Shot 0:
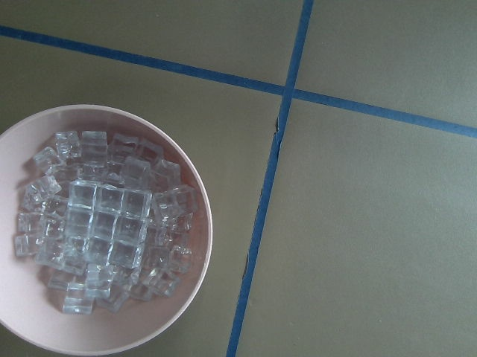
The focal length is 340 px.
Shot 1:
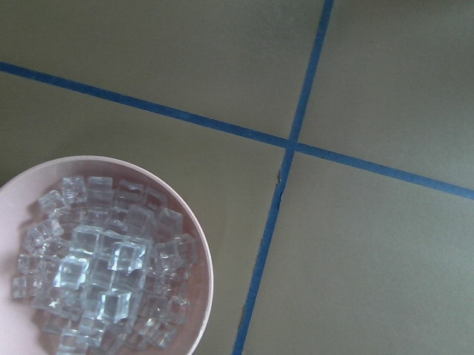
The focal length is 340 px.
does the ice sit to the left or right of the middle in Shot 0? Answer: Left
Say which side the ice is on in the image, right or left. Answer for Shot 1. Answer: Left
